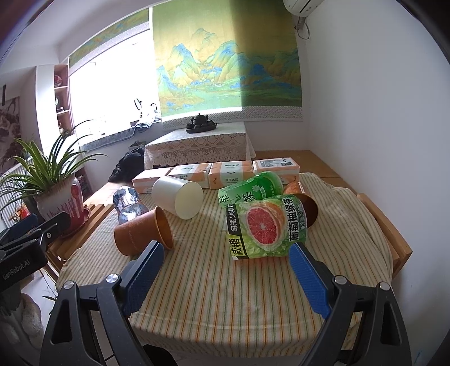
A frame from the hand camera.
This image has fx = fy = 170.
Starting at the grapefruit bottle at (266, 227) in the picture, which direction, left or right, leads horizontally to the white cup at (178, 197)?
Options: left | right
left
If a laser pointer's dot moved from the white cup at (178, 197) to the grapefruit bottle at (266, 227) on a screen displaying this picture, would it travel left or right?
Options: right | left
right
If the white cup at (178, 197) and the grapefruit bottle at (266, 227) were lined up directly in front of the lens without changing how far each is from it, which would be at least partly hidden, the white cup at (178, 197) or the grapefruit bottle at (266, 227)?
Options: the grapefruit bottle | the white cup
the white cup
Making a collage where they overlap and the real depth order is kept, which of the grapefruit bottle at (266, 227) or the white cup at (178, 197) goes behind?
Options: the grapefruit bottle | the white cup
the white cup
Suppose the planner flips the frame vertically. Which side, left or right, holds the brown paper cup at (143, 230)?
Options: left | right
left
